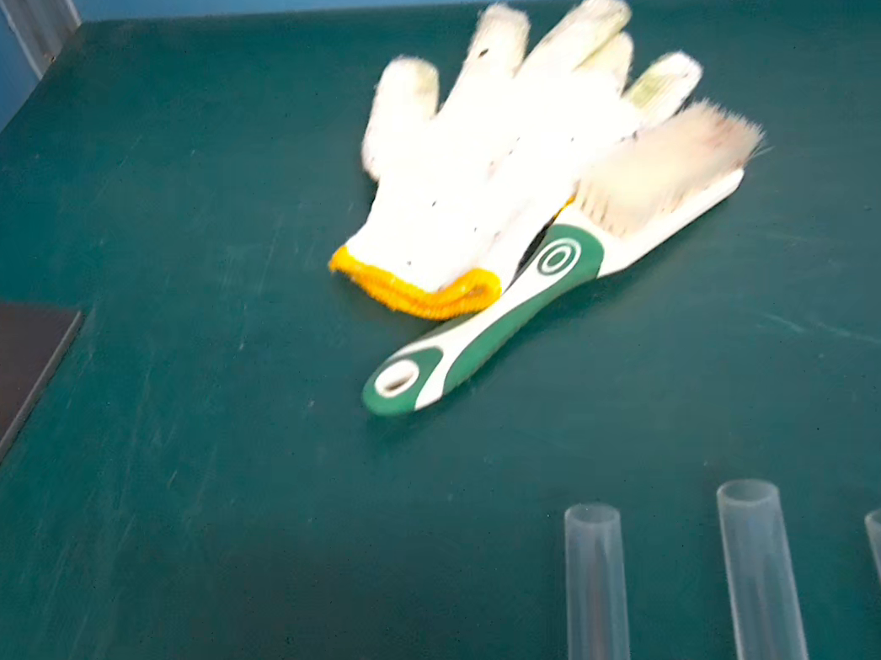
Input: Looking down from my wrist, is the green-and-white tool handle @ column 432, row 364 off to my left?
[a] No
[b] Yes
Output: a
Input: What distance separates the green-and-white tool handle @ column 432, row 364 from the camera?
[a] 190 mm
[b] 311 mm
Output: a
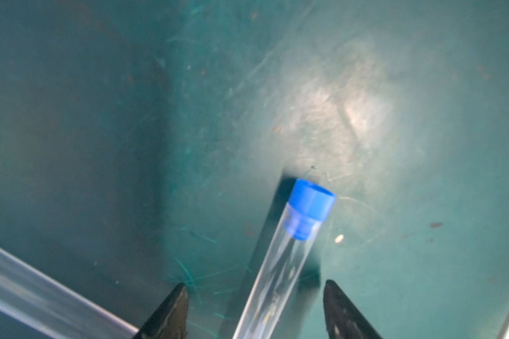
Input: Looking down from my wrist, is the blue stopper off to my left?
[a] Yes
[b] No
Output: b
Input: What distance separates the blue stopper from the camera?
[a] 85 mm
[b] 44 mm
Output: a
